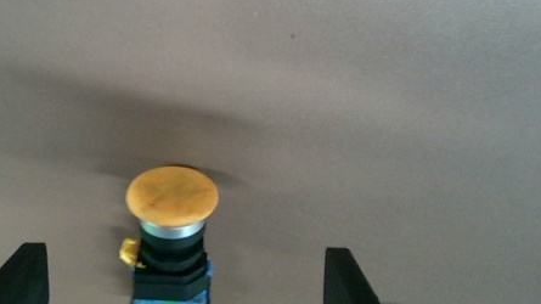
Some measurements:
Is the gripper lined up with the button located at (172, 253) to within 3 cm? yes
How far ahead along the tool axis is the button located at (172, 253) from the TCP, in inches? 1.5 in
